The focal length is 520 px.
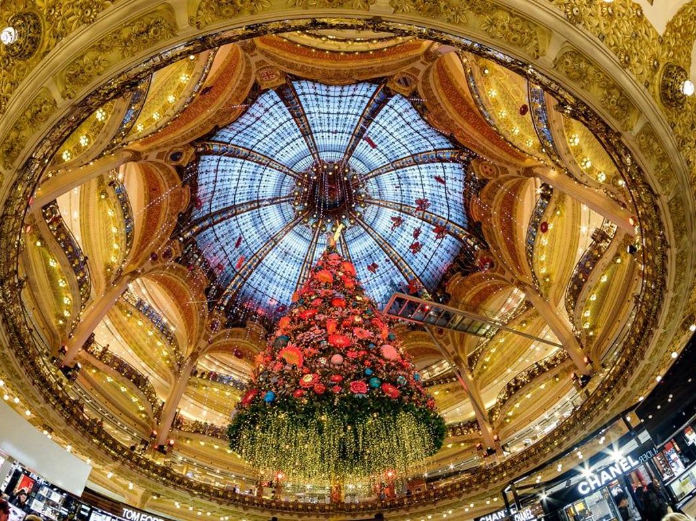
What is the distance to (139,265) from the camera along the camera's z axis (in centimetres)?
1670

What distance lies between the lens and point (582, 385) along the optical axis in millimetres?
13955

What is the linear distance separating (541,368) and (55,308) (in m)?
14.3

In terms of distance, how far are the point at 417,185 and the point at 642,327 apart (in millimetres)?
10081

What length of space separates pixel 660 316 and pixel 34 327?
13.8 metres

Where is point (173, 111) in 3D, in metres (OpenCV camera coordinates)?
(-4.43, -3.78, 13.14)

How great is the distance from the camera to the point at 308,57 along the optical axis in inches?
586

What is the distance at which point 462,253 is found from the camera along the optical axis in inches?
770

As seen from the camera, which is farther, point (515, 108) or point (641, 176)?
point (515, 108)

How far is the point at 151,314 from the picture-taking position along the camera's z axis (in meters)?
18.4

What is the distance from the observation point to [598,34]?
6738 mm

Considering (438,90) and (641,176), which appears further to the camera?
(438,90)

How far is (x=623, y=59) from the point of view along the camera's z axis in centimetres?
676

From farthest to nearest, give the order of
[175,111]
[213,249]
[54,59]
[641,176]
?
[213,249], [175,111], [641,176], [54,59]

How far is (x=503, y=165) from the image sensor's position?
598 inches

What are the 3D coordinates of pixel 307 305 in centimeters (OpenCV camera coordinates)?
(-86, 96, 1104)

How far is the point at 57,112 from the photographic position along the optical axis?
7.21 m

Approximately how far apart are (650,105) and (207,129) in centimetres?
1238

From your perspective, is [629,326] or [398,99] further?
[398,99]

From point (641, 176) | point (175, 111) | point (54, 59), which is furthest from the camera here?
point (175, 111)

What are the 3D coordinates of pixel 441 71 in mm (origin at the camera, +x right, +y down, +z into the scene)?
(2630, -5359, 14896)

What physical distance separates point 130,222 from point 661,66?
14.9 metres

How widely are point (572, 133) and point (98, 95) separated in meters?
9.17
